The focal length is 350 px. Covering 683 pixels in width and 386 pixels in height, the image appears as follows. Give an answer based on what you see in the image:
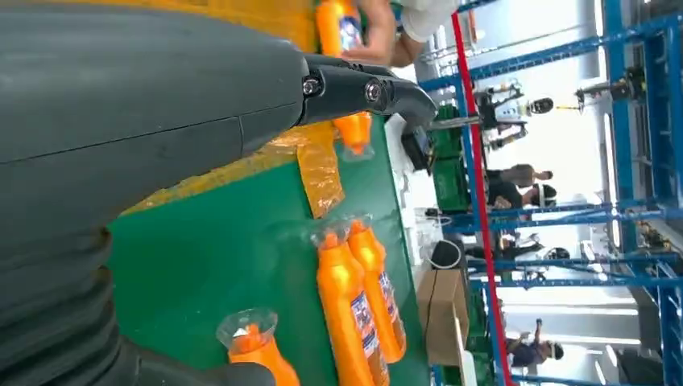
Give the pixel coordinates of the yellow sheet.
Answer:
(318, 165)

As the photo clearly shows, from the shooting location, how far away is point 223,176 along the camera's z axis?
1.343ft

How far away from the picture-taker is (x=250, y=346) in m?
0.37

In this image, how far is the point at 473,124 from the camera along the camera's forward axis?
238.1 centimetres

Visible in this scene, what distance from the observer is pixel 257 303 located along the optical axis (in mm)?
426

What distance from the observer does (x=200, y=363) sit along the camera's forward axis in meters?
0.34
